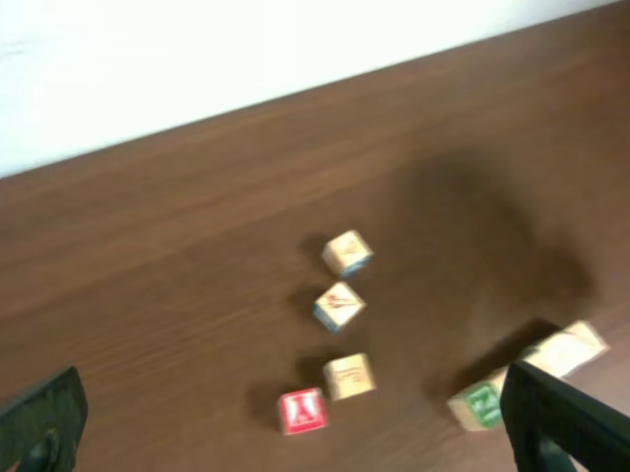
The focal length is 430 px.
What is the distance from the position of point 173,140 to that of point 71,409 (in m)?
0.431

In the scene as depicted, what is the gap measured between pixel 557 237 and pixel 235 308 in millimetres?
367

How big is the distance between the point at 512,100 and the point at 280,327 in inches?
17.57

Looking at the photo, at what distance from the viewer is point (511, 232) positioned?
486 millimetres

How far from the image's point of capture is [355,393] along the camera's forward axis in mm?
352

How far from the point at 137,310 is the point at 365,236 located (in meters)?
0.239

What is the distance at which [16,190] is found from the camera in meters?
0.422

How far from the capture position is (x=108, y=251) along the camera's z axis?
407mm

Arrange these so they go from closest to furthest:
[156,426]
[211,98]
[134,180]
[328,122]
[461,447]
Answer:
[156,426], [461,447], [134,180], [211,98], [328,122]

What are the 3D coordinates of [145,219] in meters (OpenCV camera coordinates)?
(-0.174, -0.017, 0.428)

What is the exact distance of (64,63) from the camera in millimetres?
364

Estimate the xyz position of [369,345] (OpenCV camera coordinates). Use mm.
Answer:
(51, 103, 404)

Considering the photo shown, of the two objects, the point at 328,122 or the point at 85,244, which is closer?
the point at 85,244

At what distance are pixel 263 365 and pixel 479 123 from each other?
408mm

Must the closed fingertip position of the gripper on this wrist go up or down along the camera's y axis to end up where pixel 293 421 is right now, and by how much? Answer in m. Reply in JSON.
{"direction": "down", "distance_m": 0.113}

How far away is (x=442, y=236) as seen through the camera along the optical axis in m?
0.471

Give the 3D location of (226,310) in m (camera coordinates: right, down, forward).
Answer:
(-0.084, 0.070, 0.398)

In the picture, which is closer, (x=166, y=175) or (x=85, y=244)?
(x=85, y=244)

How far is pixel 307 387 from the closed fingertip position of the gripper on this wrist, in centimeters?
30.0

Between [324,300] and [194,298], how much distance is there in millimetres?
123

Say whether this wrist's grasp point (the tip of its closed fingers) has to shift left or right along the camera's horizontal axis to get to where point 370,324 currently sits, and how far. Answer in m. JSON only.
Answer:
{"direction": "right", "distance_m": 0.058}

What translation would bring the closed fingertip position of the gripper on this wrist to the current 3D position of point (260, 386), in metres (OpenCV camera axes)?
(-0.043, 0.098, 0.277)

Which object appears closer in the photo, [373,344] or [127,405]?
[127,405]

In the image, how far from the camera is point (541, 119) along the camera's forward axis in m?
0.578

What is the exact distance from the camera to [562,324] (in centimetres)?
44.3

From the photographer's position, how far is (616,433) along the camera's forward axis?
66 millimetres

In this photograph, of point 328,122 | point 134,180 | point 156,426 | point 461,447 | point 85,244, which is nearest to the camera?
point 156,426
